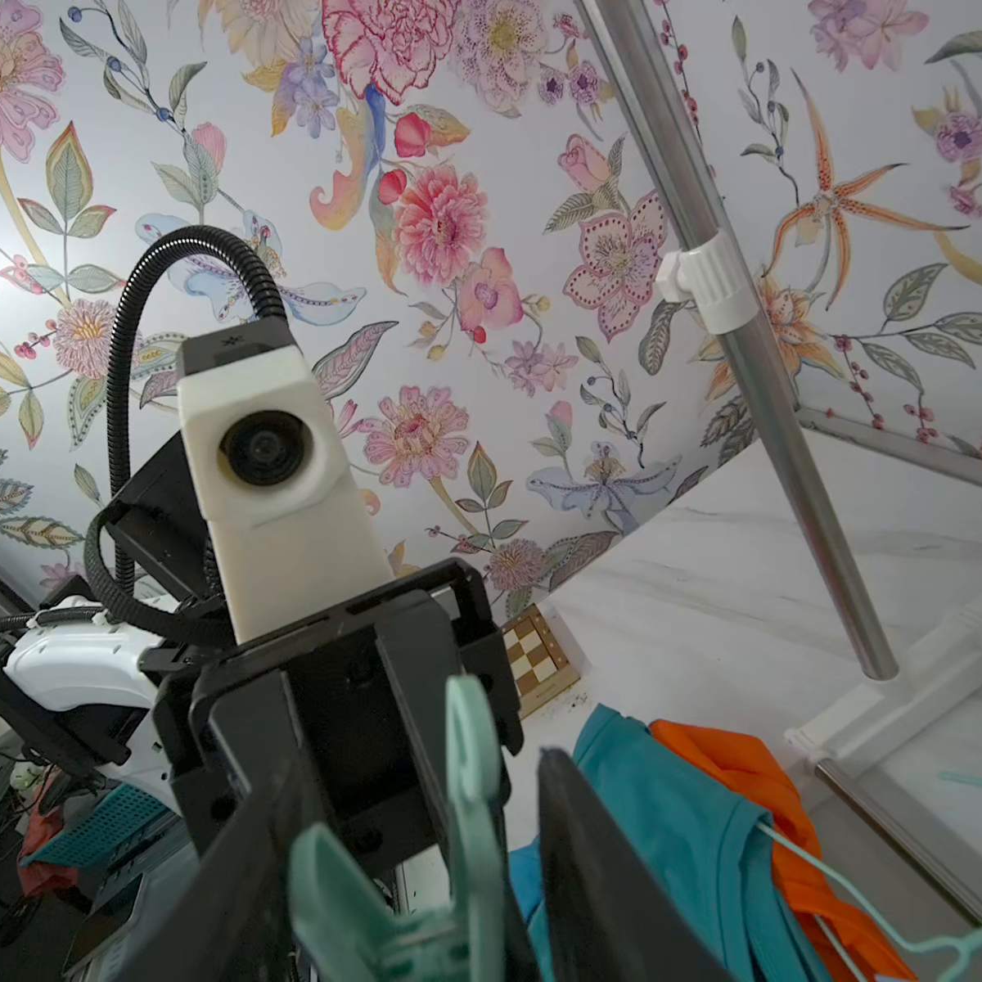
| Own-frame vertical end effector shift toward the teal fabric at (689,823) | Down |
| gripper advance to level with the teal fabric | 16.5 cm |
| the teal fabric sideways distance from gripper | Right 17.7 cm |
